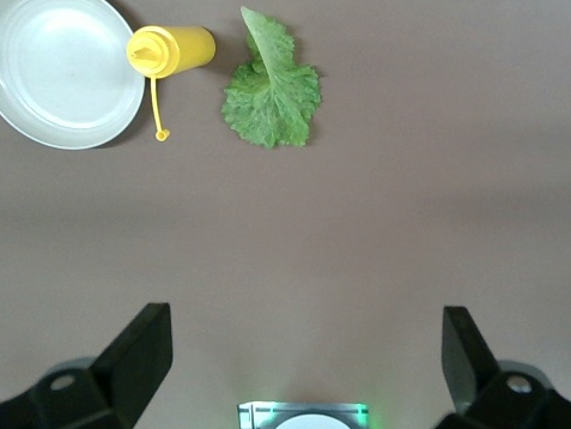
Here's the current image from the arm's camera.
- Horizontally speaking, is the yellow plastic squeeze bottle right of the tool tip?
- no
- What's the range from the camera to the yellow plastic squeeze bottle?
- 0.410 m
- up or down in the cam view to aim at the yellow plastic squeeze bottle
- up
